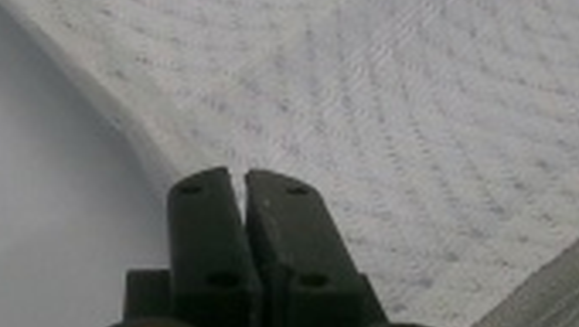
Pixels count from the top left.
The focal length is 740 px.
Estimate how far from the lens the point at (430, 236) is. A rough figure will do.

6 in.

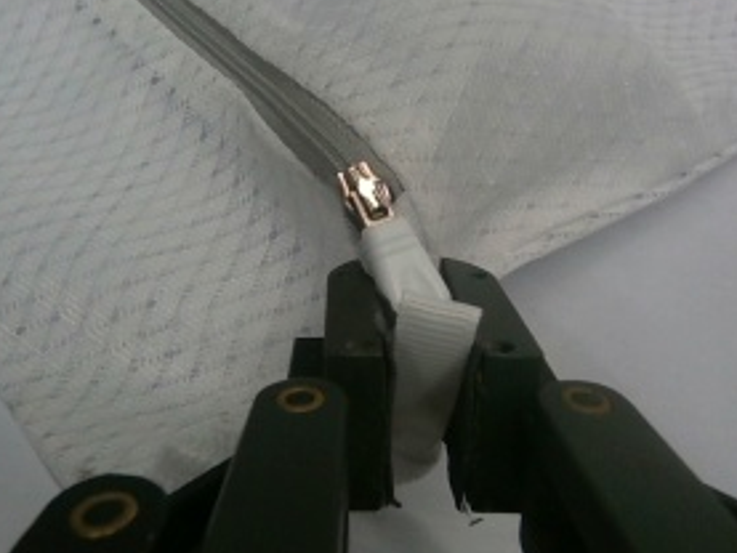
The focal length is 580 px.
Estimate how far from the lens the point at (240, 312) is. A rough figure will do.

5 in.

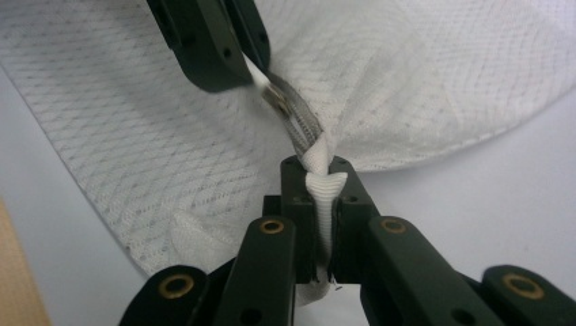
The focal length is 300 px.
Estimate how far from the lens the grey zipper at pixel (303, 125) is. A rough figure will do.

3 in.

